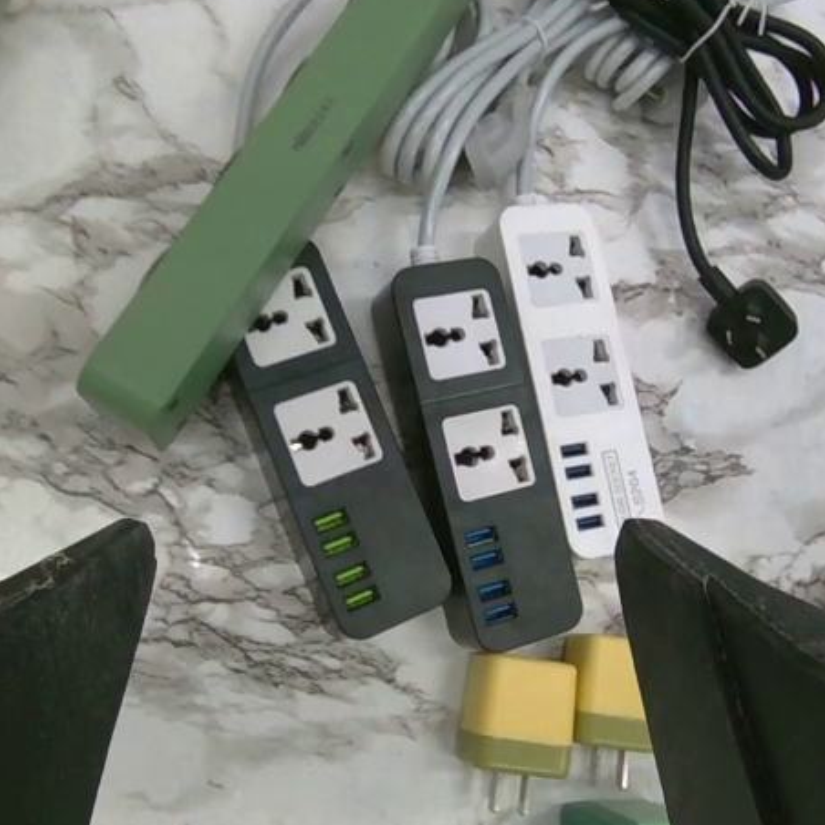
**Project the fingertip-to-green strip seen at column 267, row 192 vector onto the approach axis: how long is it (millimeters)?**
153 mm

**Distance of the plug seen at column 751, row 329 from the gripper fingertips (millimeters)?**
290 mm

**Does the green strip seen at column 267, row 192 lie on the left-hand or right-hand side of the gripper?**
left

